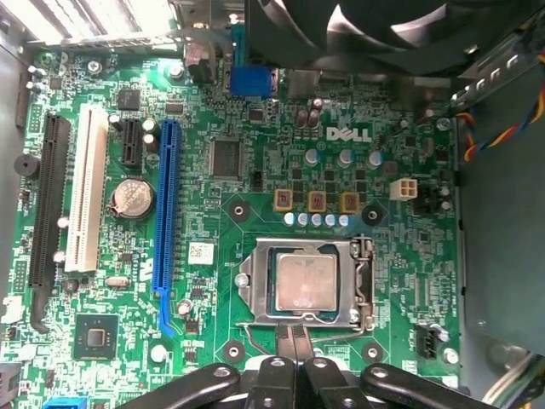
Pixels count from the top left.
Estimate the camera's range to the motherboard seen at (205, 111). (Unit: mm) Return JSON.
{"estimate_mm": 192}
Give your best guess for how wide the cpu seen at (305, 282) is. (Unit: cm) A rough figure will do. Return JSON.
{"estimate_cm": 3}
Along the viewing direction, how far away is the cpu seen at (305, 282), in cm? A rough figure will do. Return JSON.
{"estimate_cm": 18}
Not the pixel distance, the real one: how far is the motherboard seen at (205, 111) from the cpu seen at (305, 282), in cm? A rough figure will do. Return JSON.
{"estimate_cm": 11}
